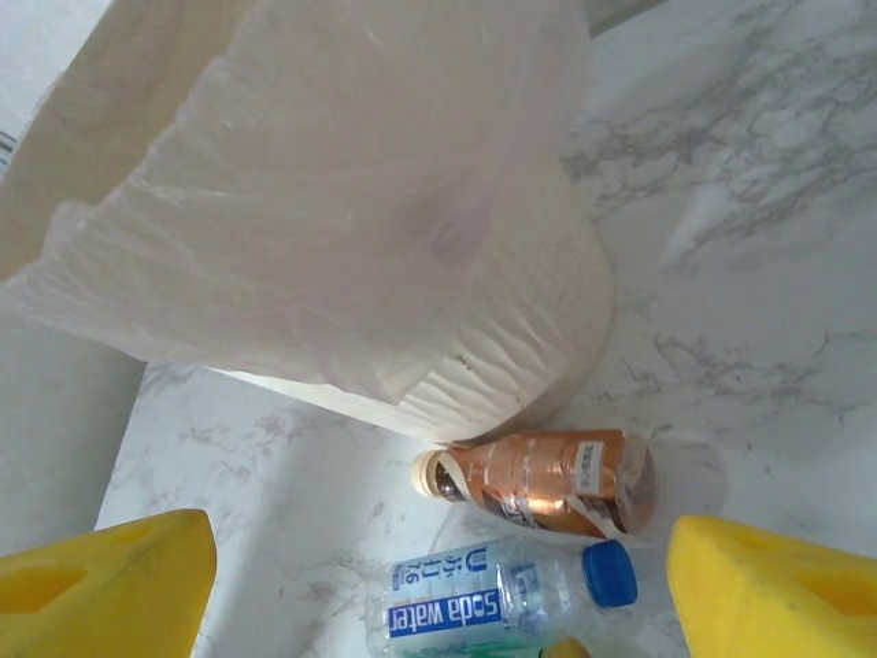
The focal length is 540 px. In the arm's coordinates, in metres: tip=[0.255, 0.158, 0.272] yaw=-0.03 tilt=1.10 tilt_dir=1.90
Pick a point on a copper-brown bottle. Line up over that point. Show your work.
Copper-brown bottle: at (583, 480)
Spot straight below the gripper: (729, 624)
Error right in the image ≈ -0.043 m
Error up in the image ≈ 0.066 m
Image right, in the arm's axes = (cos(yaw), sin(yaw)) = (cos(-0.03), sin(-0.03)) = (1.000, -0.030)
Image up, in the arm's axes = (-sin(yaw), cos(yaw)) = (0.030, 1.000)
Move = error right * image right + error up * image up = -0.043 * (1.000, -0.030) + 0.066 * (0.030, 1.000) = (-0.041, 0.067) m
New position = tip + move = (0.255, 0.158) + (-0.041, 0.067) = (0.214, 0.225) m
Distance to move = sqrt((-0.041)^2 + 0.067^2) = 0.079 m
Lined up already (within 0.02 m)? 0.079 >= 0.02, so no
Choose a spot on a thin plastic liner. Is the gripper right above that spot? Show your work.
Thin plastic liner: at (251, 185)
Spot straight below the gripper: (729, 624)
Error right in the image ≈ -0.049 m
Error up in the image ≈ 0.097 m
Image right, in the arm's axes = (cos(yaw), sin(yaw)) = (cos(-0.03), sin(-0.03)) = (1.000, -0.030)
Image up, in the arm's axes = (-sin(yaw), cos(yaw)) = (0.030, 1.000)
Move = error right * image right + error up * image up = -0.049 * (1.000, -0.030) + 0.097 * (0.030, 1.000) = (-0.046, 0.098) m
New position = tip + move = (0.255, 0.158) + (-0.046, 0.098) = (0.209, 0.256) m
Distance to move = sqrt((-0.046)^2 + 0.098^2) = 0.108 m
Lined up (within 0.02 m)? 0.108 >= 0.02, so no
